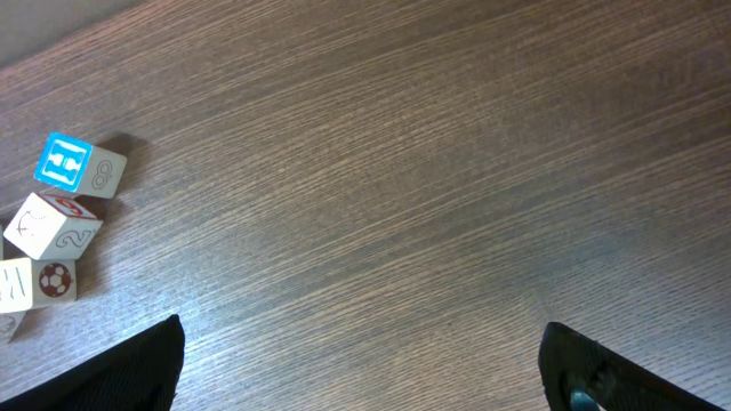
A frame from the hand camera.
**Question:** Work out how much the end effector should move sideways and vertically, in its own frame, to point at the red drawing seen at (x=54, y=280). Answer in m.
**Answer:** The gripper should go 0.188 metres left and 0.063 metres down.

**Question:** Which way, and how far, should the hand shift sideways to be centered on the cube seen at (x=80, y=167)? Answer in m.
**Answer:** Something like 0.166 metres left.

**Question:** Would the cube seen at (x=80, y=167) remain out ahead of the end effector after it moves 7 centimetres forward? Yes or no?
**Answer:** Yes.

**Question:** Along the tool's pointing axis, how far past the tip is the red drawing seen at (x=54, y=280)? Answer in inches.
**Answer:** Close to 4.3 inches.

